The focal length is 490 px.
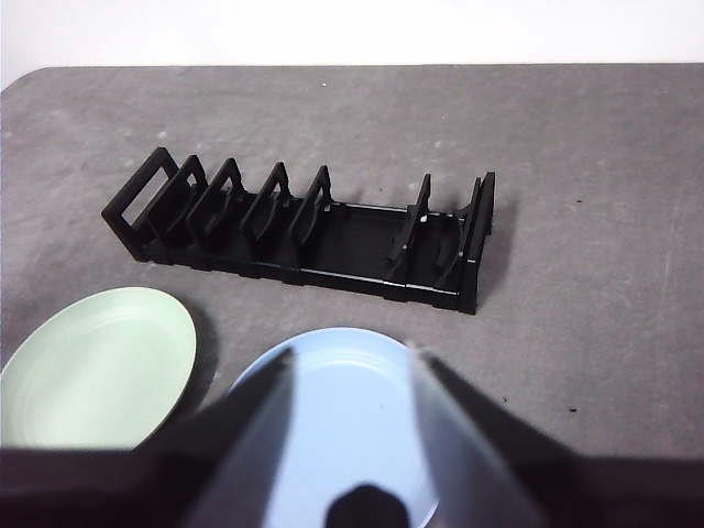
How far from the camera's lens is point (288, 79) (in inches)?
31.85

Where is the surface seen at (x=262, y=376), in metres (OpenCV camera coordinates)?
(-0.021, 0.025, 0.107)

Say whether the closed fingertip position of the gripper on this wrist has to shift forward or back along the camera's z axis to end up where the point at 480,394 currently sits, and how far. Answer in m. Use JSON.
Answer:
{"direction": "back", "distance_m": 0.031}

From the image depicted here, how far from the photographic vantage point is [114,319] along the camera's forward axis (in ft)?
1.748

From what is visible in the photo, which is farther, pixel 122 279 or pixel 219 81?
pixel 219 81

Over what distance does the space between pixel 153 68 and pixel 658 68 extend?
2.680ft

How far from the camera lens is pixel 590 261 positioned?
491mm

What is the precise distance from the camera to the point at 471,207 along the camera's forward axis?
1.514ft

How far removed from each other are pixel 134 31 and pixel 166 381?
0.686 metres

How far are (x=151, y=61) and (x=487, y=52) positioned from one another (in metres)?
0.601

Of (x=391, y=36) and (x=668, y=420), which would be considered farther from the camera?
(x=391, y=36)

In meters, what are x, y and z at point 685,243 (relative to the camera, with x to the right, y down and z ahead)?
(0.317, -0.018, 0.486)

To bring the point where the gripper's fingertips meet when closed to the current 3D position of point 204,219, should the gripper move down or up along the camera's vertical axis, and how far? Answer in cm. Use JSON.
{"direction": "up", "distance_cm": 7.3}

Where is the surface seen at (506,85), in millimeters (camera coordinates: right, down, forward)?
(205, -250, 702)

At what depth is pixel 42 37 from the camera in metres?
0.937

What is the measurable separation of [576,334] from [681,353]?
0.267 ft

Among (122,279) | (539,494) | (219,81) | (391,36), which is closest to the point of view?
(539,494)

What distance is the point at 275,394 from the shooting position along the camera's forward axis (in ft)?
0.337

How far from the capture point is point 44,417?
474mm

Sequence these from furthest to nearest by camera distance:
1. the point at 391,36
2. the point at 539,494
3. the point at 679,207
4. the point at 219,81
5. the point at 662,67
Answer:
1. the point at 219,81
2. the point at 391,36
3. the point at 662,67
4. the point at 679,207
5. the point at 539,494

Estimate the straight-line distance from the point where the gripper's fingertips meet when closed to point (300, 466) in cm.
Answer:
31.2

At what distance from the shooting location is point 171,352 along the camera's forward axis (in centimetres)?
49.9

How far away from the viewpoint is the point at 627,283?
468mm

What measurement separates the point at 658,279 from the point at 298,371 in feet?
1.138

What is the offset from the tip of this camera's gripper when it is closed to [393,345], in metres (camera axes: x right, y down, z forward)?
(0.029, 0.049, 0.311)

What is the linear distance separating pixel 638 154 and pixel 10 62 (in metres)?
1.154

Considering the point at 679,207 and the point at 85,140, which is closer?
the point at 679,207
